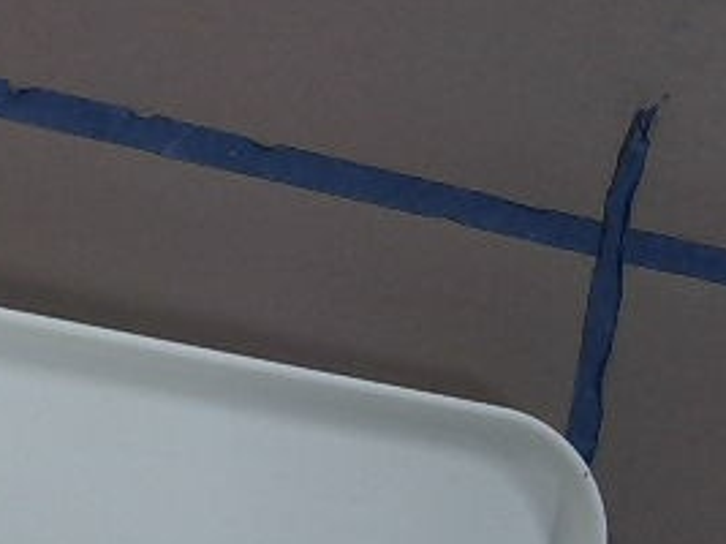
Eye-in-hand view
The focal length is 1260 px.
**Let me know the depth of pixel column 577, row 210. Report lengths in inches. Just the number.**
13.9

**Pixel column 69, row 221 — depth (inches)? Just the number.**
12.3

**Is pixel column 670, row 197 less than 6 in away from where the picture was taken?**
no

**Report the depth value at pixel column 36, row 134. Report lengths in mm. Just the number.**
312

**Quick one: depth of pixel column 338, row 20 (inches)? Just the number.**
13.3

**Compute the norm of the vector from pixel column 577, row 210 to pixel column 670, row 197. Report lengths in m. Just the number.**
0.028

